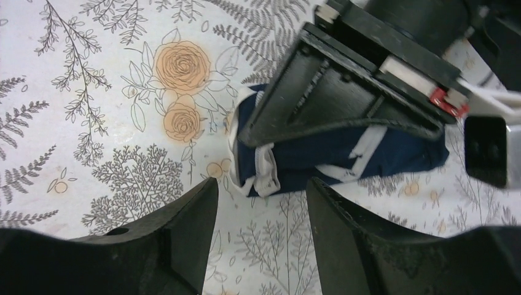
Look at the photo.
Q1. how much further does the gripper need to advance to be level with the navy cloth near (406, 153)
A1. Roughly 6.2 centimetres

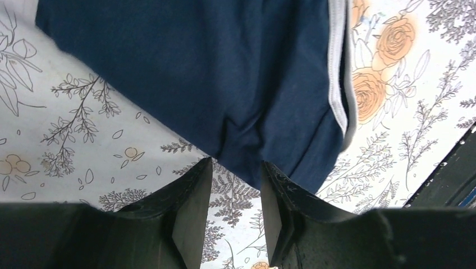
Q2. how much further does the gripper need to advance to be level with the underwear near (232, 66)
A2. Roughly 3.2 centimetres

